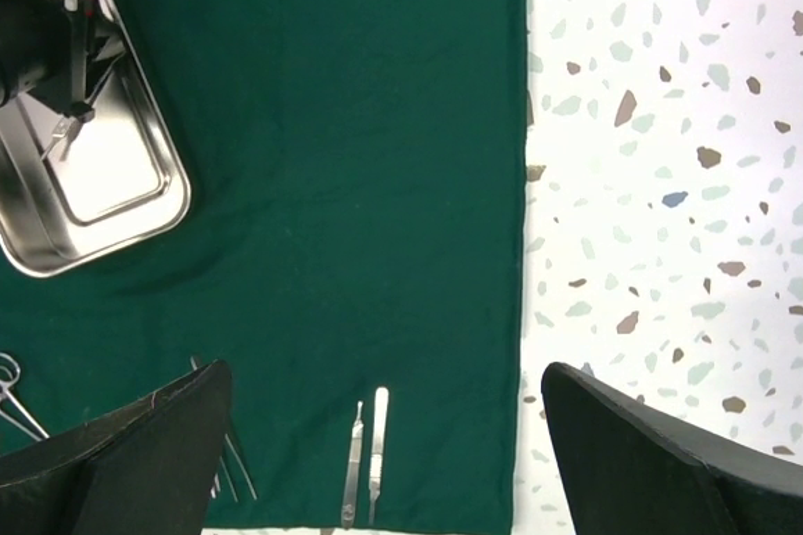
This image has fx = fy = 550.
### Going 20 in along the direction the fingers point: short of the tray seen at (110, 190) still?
No

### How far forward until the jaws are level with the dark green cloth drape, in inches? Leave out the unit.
12

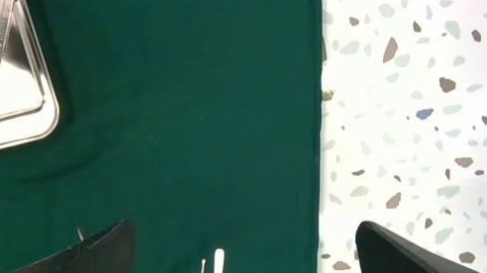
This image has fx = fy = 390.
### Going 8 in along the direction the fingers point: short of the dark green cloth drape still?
Yes

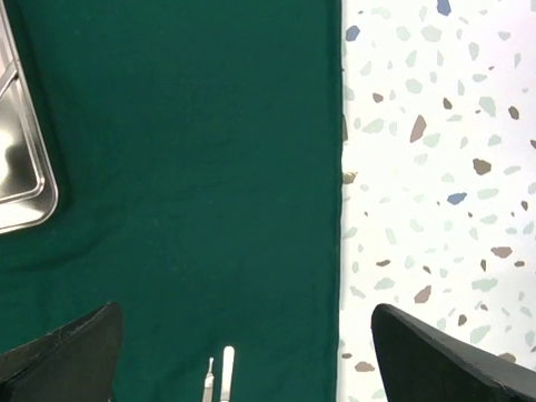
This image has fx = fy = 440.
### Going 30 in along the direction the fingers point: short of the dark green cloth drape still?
No

